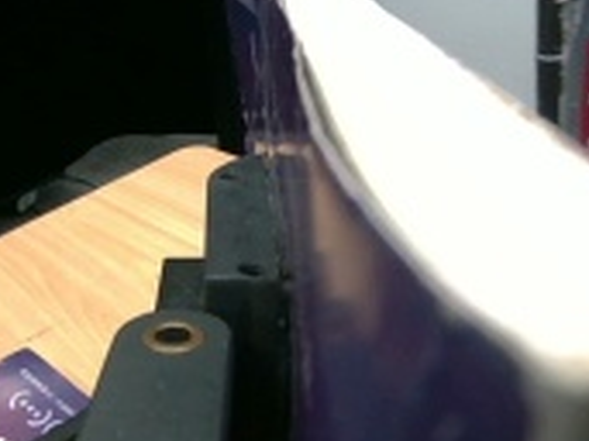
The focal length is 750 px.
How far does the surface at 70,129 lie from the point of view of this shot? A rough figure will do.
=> 1.8 m or so.
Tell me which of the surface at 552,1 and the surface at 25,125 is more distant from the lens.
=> The surface at 25,125 is farther.
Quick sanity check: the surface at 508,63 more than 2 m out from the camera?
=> no
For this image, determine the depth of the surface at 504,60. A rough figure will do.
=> Approximately 1.6 m.
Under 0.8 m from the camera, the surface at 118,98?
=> no
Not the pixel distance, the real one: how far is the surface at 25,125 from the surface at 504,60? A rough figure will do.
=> It comes to 1.1 m.
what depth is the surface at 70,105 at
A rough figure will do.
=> Around 1.7 m.
